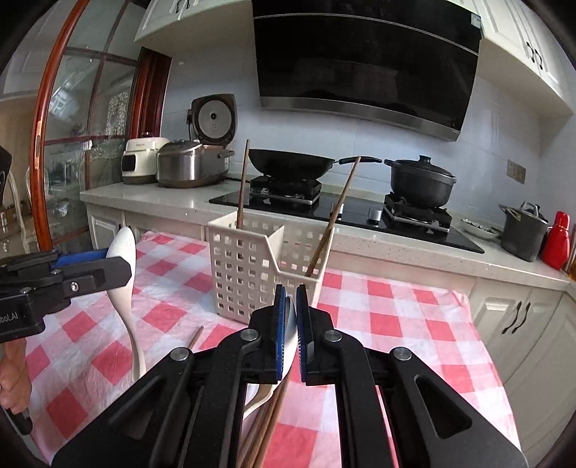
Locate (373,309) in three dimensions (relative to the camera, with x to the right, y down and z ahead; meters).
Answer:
(0.151, 0.129, 0.366)

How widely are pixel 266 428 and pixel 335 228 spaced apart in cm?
40.8

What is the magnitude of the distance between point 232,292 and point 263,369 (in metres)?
0.24

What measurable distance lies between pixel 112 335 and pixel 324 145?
1012mm

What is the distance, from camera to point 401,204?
2.005ft

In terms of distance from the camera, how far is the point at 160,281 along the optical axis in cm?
37.1

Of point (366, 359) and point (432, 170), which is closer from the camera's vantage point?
point (366, 359)

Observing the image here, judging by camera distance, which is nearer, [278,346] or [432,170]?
[278,346]

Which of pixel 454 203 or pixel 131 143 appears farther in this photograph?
pixel 454 203

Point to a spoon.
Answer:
[289, 345]

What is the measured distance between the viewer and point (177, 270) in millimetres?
415

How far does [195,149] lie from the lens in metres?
0.74

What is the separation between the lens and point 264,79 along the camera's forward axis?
76.6cm

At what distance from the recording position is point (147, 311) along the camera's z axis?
0.944 feet

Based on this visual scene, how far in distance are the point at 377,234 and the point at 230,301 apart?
0.35m

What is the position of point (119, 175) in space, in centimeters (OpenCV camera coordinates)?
(-114.2, -42.5, 113.2)

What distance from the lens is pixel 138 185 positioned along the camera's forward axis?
84.0 cm

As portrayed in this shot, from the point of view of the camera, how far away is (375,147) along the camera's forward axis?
0.90m
